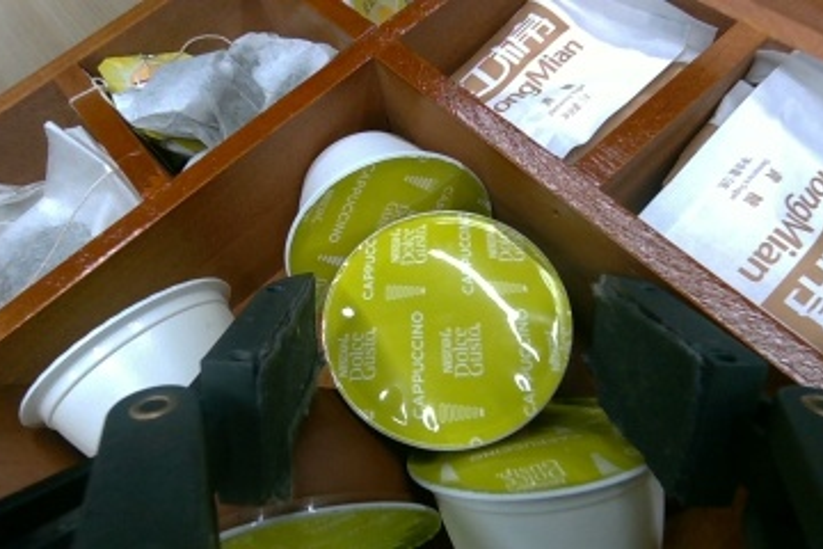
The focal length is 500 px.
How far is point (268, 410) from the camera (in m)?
0.070
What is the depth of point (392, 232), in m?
0.113
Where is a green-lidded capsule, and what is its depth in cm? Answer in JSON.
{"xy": [446, 328], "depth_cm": 10.2}
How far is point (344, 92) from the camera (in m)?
0.123
